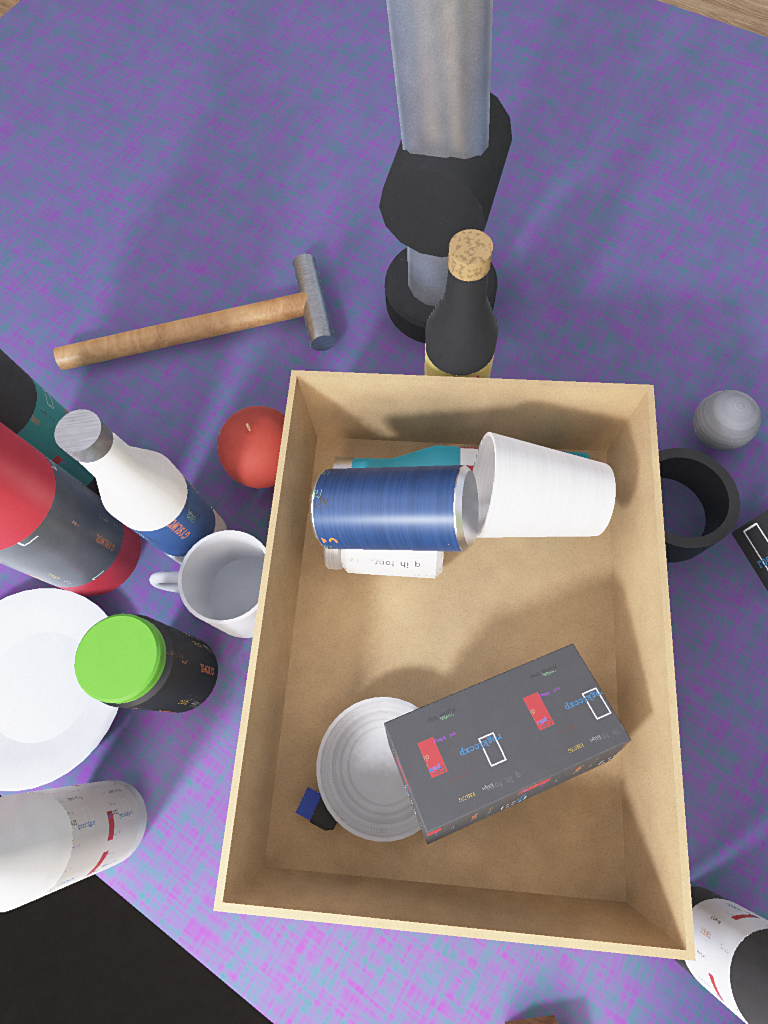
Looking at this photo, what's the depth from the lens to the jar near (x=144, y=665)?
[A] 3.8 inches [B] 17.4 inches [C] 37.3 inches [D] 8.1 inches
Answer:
B
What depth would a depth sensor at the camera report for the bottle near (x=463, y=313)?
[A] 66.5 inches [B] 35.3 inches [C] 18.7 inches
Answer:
C
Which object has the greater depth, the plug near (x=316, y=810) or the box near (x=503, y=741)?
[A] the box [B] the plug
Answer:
B
